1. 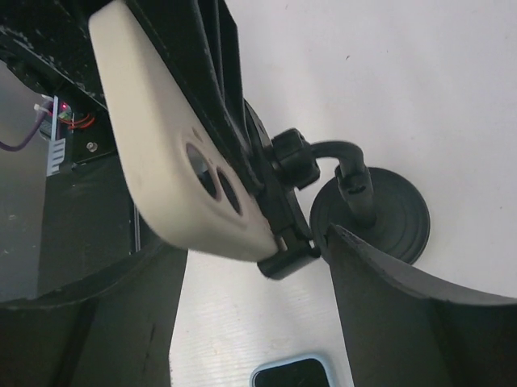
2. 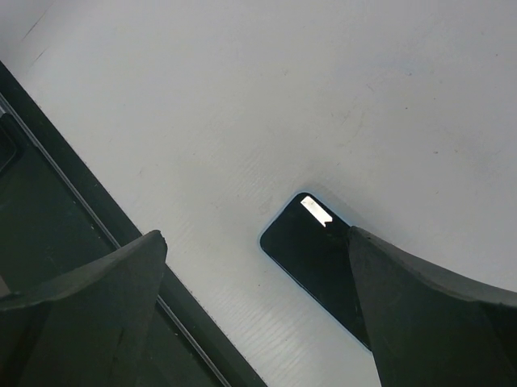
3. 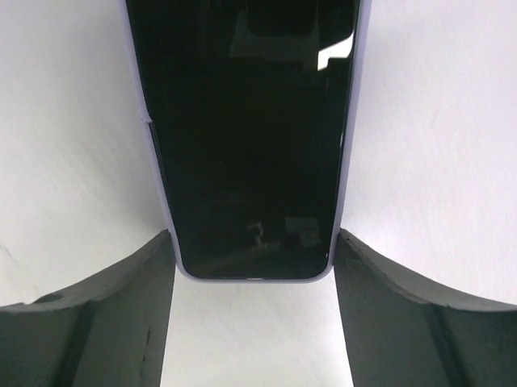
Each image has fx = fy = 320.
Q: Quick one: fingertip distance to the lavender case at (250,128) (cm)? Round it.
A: 6
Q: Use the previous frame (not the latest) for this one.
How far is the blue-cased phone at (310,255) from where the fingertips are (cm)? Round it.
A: 14
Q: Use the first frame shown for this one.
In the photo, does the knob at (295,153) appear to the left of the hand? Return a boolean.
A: False
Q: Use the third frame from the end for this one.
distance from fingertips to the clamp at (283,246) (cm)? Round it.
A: 2
